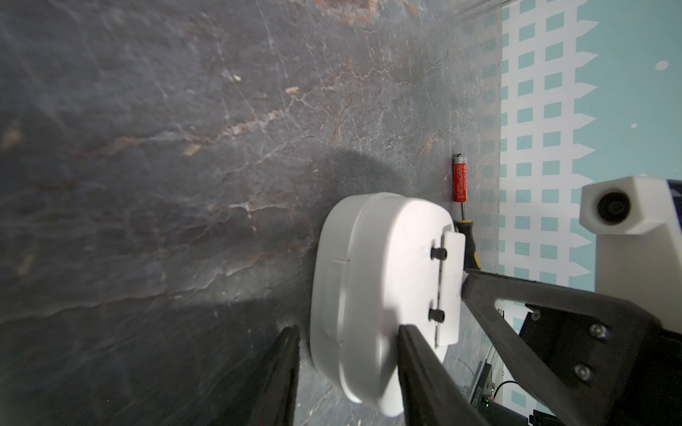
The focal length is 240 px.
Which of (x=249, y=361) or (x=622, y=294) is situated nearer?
(x=249, y=361)

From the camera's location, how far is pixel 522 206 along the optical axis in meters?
0.566

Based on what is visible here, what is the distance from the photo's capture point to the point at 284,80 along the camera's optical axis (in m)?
0.099

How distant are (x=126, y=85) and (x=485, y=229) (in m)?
0.486

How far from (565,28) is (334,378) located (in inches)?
30.28

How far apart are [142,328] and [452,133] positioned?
0.292m

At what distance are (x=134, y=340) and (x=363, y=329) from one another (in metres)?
0.071

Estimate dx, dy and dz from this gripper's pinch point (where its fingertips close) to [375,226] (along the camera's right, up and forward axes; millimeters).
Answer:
(13, 43, 6)

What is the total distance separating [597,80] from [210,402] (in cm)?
76.1

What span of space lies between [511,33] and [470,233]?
0.570 m

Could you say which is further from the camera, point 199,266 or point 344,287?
point 344,287

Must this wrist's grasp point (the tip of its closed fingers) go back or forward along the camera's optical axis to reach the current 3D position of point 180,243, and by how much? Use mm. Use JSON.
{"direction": "back", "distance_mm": 23}

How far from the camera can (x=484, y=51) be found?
394 millimetres

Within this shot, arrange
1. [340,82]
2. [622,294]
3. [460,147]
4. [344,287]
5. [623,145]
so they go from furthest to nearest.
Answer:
[623,145], [460,147], [622,294], [340,82], [344,287]

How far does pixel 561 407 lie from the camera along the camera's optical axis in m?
0.124

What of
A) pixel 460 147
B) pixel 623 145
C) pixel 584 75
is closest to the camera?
pixel 460 147

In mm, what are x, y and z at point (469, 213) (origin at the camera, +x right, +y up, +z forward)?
(177, -9, 337)

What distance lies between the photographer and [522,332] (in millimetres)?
157

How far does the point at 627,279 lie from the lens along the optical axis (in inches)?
5.96

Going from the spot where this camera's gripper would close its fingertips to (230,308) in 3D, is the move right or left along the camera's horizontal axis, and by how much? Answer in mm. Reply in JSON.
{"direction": "left", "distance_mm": 40}

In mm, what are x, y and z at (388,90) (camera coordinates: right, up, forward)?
(30, 74, 162)

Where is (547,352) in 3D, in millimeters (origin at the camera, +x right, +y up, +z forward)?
(128, -86, 150)

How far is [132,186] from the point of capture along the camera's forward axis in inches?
2.51

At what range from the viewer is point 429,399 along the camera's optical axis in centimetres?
6.2

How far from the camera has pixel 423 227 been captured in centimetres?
11.6

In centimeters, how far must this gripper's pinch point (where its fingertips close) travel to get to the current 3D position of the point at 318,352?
2.0

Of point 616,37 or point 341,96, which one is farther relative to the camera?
point 616,37
